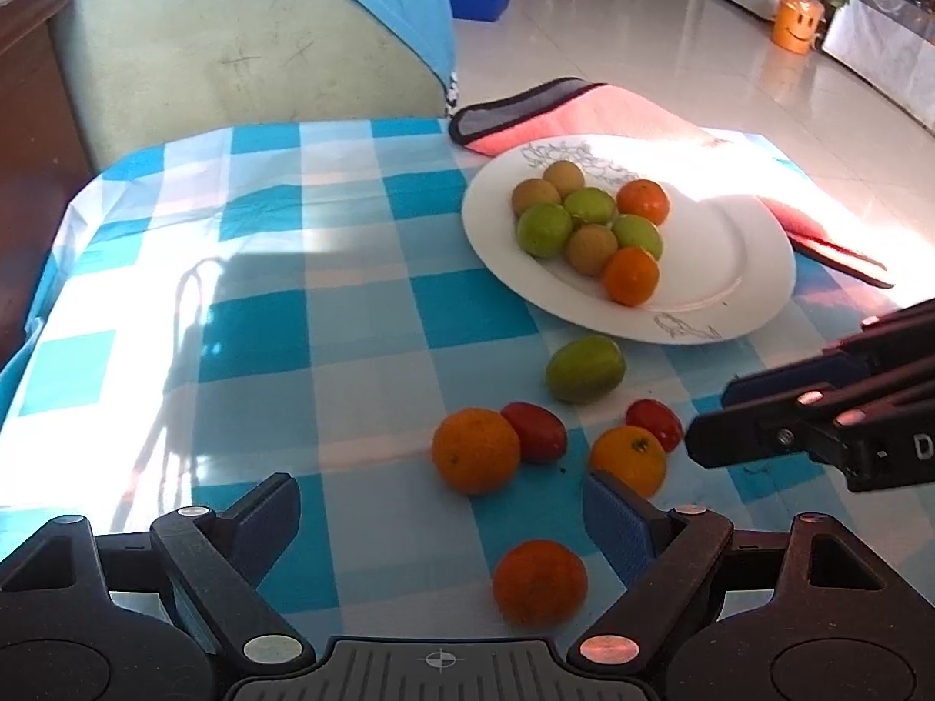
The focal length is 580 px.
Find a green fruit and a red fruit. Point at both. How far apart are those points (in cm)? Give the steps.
Green fruit: at (589, 365), depth ≈ 24.0 cm
Red fruit: at (542, 435), depth ≈ 22.3 cm
Difference across the image ≈ 3.6 cm
Depth difference = 24.0 - 22.3 = 1.7 cm
Distance = √(difference across the image² + depth difference²) = √(3.6² + 1.7²) = 4.0 cm
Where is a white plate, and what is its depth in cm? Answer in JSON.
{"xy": [726, 268], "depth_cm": 30.8}
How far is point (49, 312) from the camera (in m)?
0.301
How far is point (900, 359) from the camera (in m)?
0.154
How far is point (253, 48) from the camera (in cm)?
38.5
